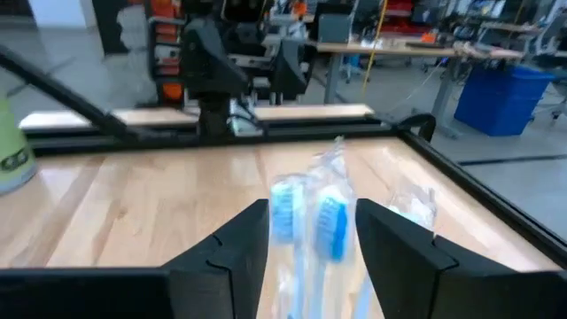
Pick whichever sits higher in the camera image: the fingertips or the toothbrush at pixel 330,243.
the fingertips

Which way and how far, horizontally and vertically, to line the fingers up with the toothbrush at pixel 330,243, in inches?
right: 0.3 in, then down: 0.8 in

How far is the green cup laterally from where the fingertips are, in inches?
left: 14.1 in

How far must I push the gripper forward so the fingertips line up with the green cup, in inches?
9.6 in

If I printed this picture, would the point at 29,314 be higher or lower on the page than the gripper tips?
lower

